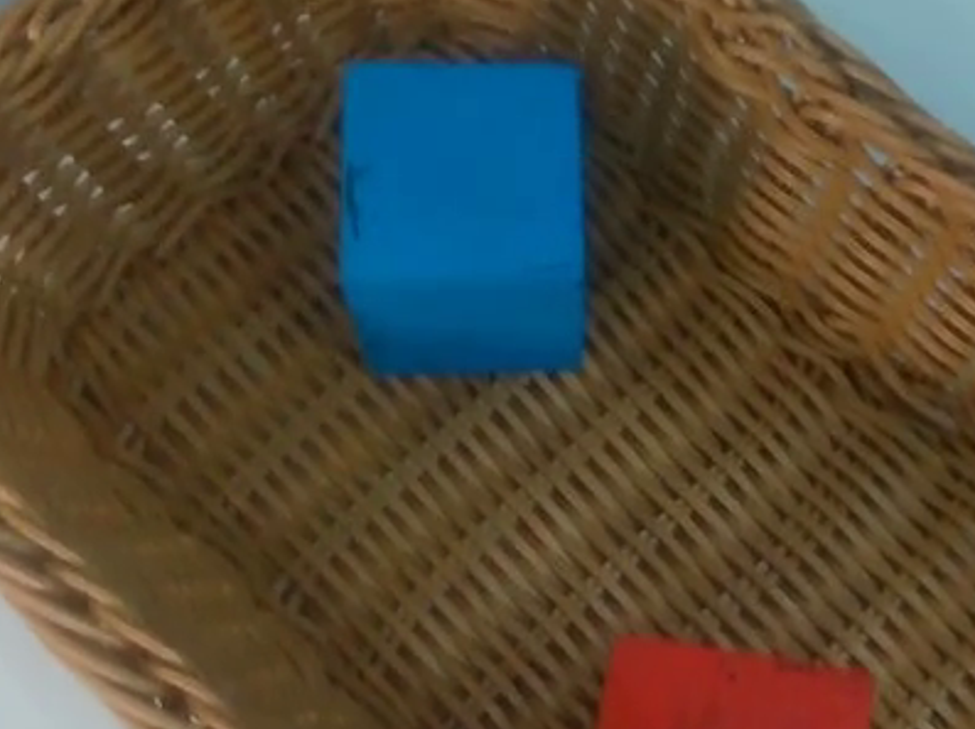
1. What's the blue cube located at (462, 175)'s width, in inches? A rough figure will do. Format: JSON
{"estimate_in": 2}
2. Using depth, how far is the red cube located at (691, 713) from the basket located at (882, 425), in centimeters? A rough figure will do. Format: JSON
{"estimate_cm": 10}
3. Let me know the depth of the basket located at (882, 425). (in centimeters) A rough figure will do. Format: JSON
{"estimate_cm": 35}
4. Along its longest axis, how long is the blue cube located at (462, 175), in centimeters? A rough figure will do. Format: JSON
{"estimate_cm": 7}
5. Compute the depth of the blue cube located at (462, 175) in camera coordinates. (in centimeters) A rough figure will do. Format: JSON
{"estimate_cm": 30}
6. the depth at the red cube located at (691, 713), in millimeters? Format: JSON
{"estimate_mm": 271}
